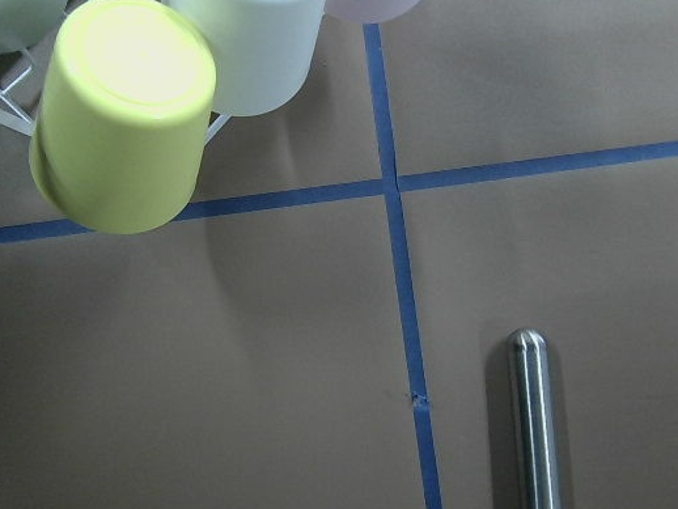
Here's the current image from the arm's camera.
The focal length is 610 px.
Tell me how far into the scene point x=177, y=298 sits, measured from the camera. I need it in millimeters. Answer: Around 366mm.
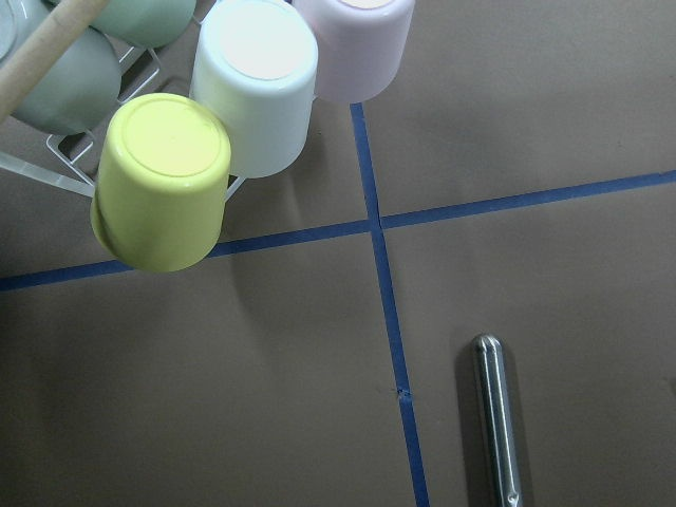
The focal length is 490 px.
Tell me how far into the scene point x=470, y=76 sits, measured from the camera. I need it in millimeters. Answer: Around 391mm.
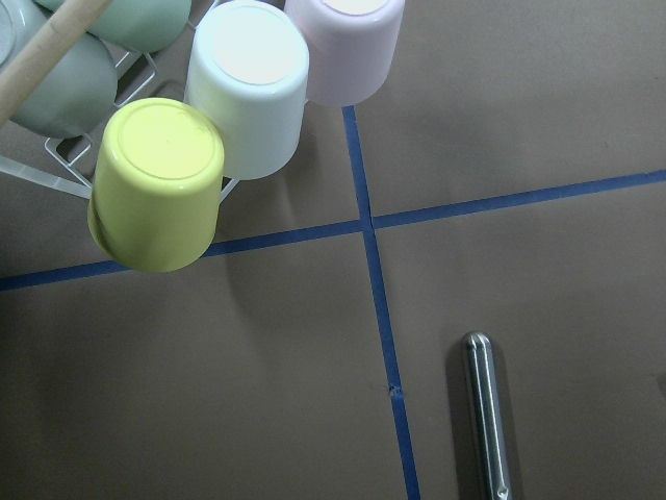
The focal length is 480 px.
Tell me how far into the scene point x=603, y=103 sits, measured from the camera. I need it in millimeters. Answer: Around 396mm.
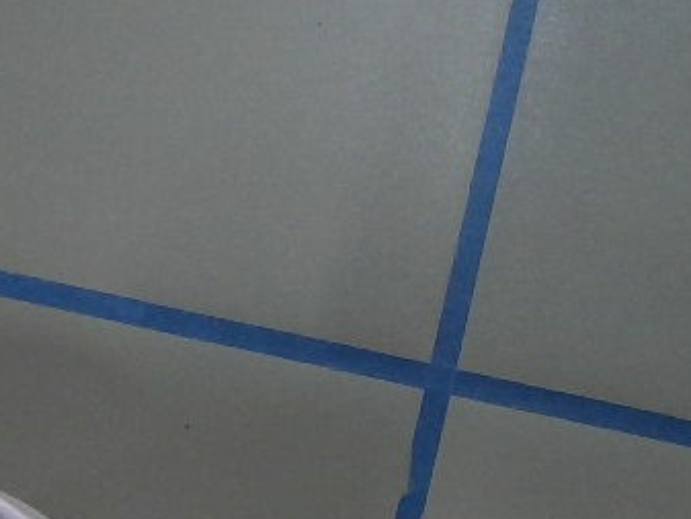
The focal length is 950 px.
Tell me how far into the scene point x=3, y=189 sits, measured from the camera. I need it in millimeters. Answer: Around 386mm.
